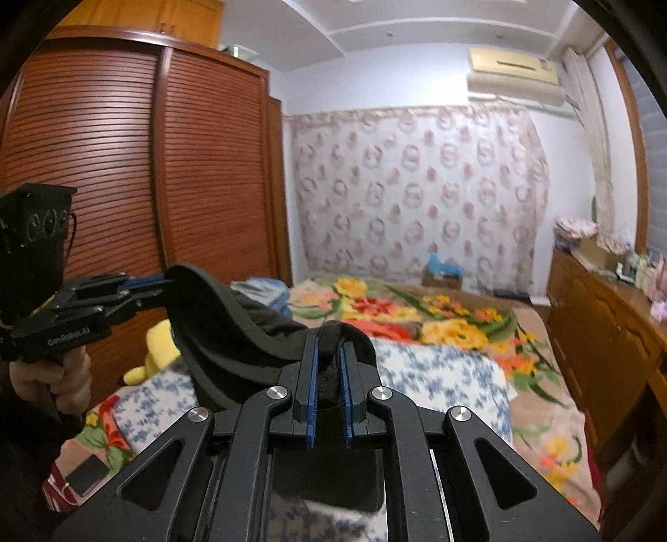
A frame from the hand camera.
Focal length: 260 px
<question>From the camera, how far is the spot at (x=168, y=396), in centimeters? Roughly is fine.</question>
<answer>About 39 cm.</answer>
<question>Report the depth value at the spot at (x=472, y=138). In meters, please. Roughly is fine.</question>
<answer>About 1.58 m.</answer>
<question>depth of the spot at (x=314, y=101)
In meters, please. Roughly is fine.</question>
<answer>About 2.06 m.</answer>
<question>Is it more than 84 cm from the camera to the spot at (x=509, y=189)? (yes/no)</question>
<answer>Yes.</answer>
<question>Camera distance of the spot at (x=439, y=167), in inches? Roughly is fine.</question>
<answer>About 71 in.</answer>
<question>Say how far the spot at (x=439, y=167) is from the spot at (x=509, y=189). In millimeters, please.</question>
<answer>About 615 mm.</answer>
